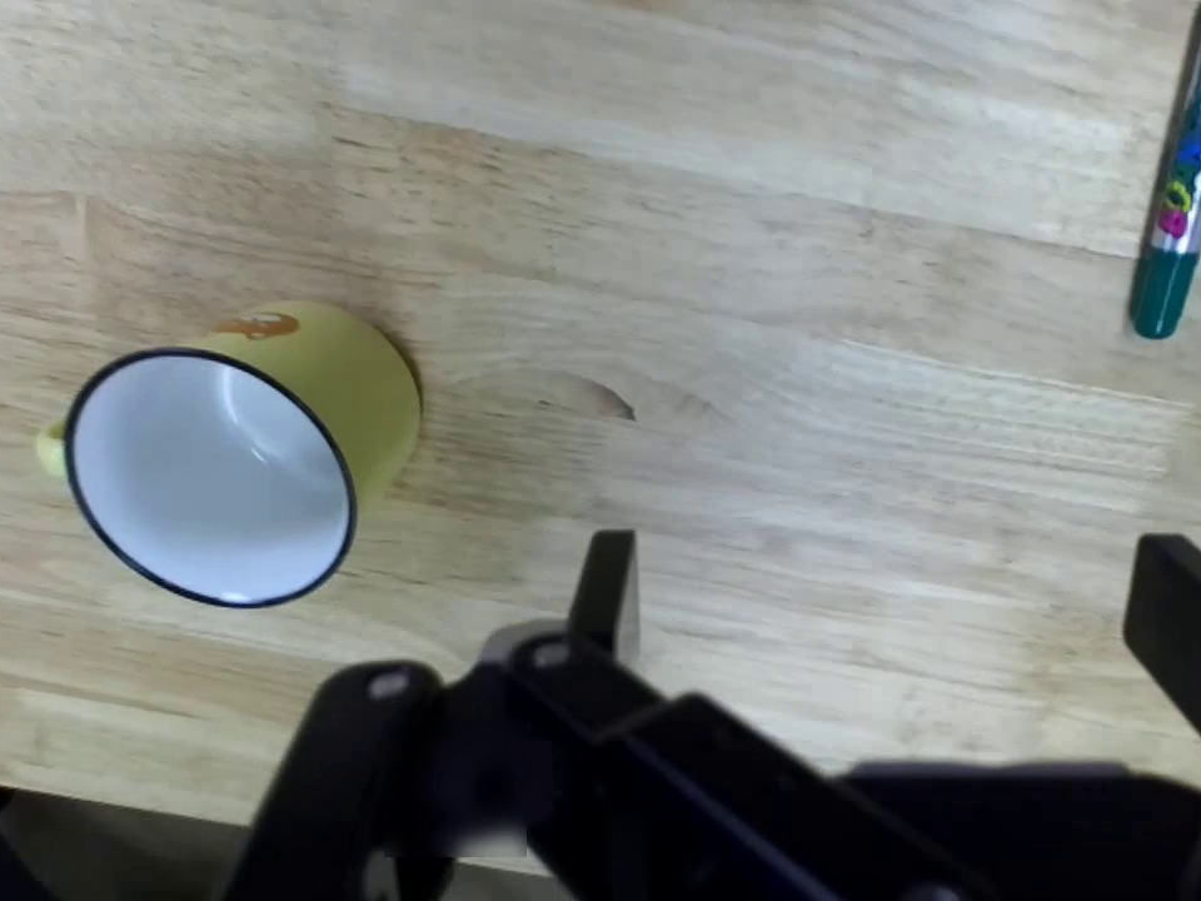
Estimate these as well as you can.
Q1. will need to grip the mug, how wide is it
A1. 5 inches

